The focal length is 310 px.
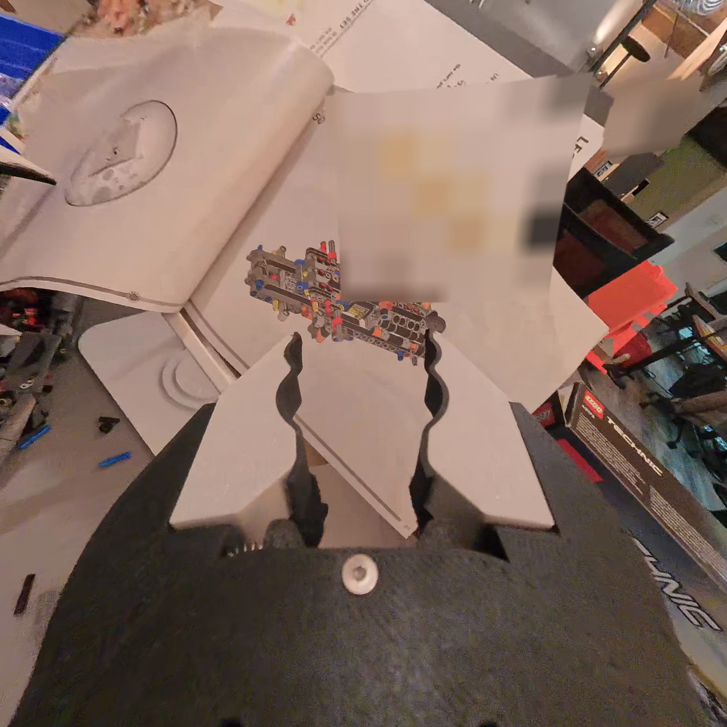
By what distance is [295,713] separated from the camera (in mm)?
37

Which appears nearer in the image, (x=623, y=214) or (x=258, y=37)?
(x=258, y=37)

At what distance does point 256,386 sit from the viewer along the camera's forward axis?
9.6cm

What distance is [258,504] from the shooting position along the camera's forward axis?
64mm

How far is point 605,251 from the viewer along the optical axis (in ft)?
2.533

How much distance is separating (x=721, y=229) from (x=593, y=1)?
159.13 inches

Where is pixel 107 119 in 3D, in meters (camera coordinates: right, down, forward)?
(-0.173, -0.165, 0.206)

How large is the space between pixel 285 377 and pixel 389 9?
305 millimetres

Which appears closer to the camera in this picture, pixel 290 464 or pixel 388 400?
pixel 290 464

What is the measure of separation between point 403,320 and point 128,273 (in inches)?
6.45

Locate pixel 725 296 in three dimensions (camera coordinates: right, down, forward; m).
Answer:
(5.147, -0.956, 4.340)

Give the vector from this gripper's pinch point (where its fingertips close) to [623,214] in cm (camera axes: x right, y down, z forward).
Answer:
(64.4, -35.4, 60.2)

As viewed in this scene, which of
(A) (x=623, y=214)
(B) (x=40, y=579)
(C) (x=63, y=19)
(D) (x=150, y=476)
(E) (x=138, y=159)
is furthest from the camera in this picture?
(A) (x=623, y=214)

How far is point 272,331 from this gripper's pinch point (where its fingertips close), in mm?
78

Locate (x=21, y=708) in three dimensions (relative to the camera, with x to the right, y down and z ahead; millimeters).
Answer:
(-45, 45, 40)

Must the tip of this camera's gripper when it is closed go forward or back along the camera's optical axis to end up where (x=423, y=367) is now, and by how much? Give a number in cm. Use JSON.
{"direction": "forward", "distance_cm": 4.9}

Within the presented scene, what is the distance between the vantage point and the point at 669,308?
3.797 meters

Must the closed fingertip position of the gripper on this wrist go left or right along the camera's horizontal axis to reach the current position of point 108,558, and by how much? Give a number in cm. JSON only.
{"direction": "left", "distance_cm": 4.6}

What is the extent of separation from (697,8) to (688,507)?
6491 mm

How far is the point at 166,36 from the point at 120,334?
28.0 centimetres

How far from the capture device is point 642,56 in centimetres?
344.5

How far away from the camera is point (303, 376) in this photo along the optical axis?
8.00 inches

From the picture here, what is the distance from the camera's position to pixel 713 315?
3.453m

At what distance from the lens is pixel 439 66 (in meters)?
0.223

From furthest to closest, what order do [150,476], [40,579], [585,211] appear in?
[585,211], [40,579], [150,476]

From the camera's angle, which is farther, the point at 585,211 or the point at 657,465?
the point at 585,211

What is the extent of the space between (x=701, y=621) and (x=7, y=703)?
48.0 cm
